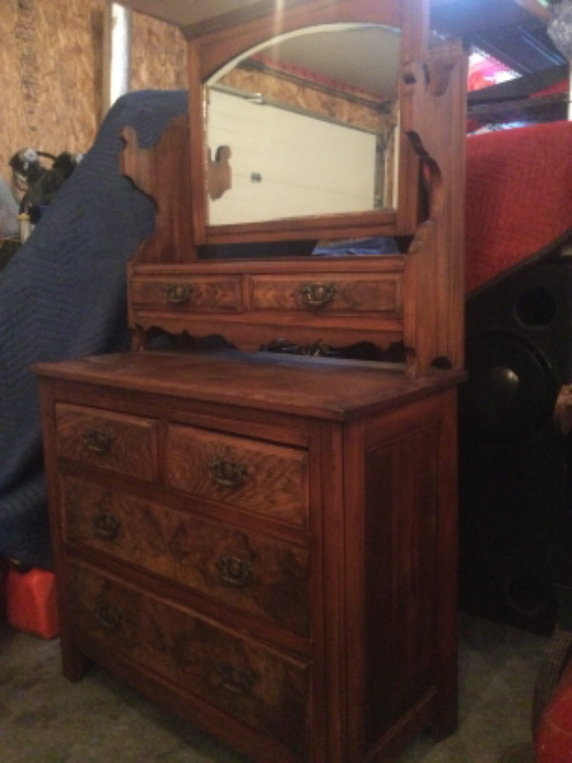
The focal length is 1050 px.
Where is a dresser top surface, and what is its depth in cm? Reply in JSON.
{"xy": [255, 381], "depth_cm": 248.0}
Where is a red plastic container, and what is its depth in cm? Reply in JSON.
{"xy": [31, 602], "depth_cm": 313.8}
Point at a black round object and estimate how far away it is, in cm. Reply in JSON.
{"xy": [505, 387], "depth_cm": 285.4}
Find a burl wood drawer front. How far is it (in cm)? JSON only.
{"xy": [193, 551], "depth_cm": 251.2}
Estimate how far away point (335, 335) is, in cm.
255.3
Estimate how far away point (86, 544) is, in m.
2.799
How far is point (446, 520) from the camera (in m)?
2.559
